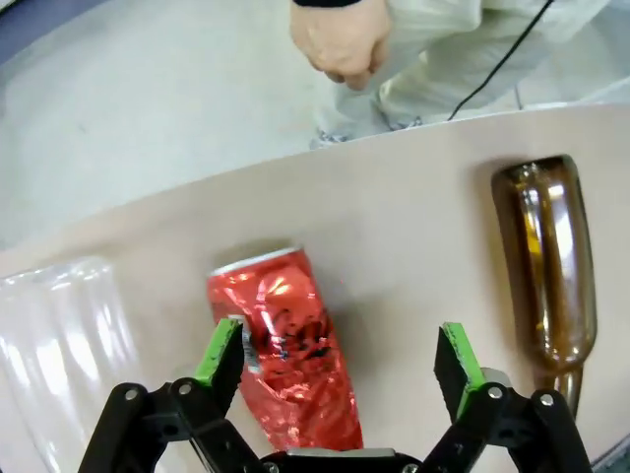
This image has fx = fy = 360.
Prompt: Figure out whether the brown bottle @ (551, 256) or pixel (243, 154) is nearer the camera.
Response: The brown bottle @ (551, 256), it seems.

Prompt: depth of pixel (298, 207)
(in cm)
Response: Somewhere near 20.0 centimetres.

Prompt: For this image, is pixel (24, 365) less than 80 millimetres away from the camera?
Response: no

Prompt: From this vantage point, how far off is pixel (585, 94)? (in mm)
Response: Estimated at 1111 millimetres.

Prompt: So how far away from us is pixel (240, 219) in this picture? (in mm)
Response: I'd estimate 199 millimetres.

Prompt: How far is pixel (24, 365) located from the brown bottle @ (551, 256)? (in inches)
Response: Estimated: 14.1 inches.

